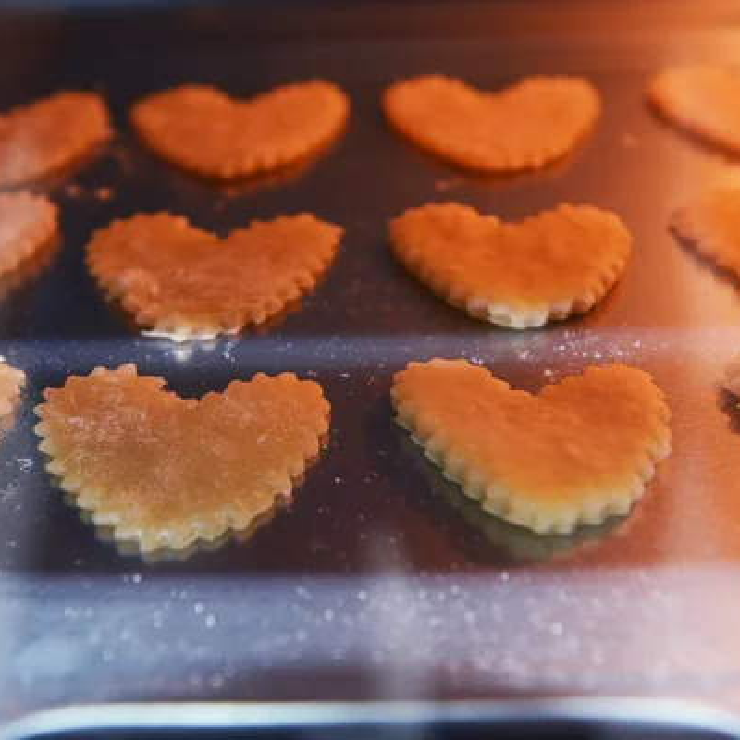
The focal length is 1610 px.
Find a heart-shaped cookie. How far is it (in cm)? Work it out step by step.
Location: (180, 450)
Opposite edges: (47, 454), (317, 446)
Size in the image = √((317 - 47)² + (454 - 446)²) = 270 px
True size ≈ 6.1 cm
Depth = focal length · true size / size in the image = 1610 · 6.1 / 270 = 36.4 cm
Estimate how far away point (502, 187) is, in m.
0.447
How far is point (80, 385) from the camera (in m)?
0.381
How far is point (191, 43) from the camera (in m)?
0.519
